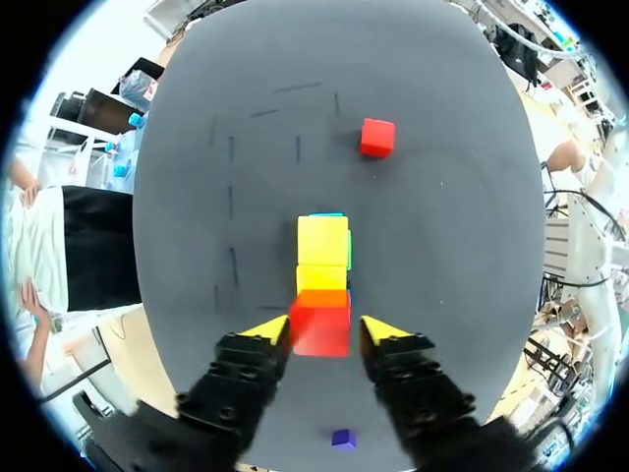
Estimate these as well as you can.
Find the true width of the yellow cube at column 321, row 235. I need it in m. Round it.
approx. 0.03 meters

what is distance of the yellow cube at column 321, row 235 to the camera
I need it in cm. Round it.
approx. 13 centimeters

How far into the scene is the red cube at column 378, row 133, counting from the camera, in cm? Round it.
approx. 17 centimeters

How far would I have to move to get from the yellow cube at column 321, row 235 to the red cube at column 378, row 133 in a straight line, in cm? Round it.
approx. 12 centimeters

